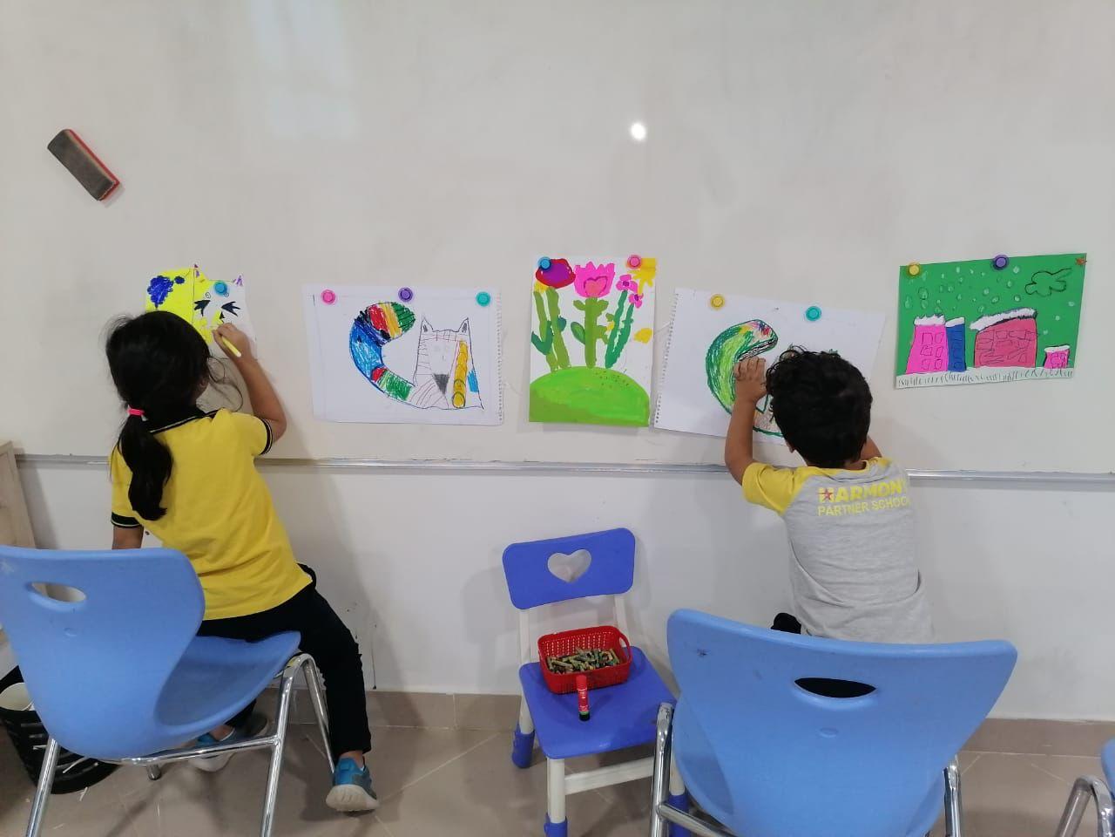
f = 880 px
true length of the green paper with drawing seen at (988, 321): 0.9 ft.
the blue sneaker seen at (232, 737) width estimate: 0.2 ft.
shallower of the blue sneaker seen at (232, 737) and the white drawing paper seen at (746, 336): The white drawing paper.
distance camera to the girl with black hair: 4.1 ft.
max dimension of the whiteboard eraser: 0.4 ft.
